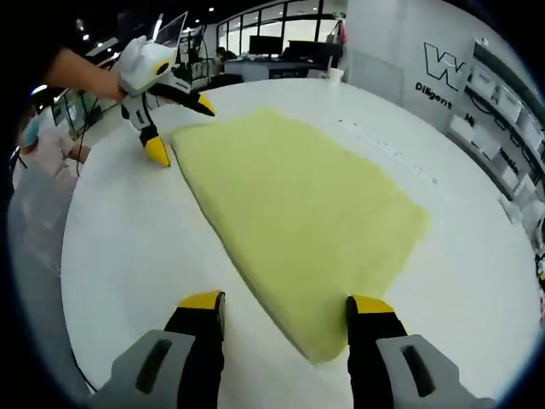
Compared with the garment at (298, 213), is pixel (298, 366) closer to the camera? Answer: Yes
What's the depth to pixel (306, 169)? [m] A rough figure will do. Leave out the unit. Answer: 0.21
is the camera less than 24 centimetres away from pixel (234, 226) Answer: Yes
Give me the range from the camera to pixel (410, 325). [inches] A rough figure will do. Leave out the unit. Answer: 4
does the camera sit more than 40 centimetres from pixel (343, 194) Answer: No
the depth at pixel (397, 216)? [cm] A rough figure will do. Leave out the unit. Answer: 17
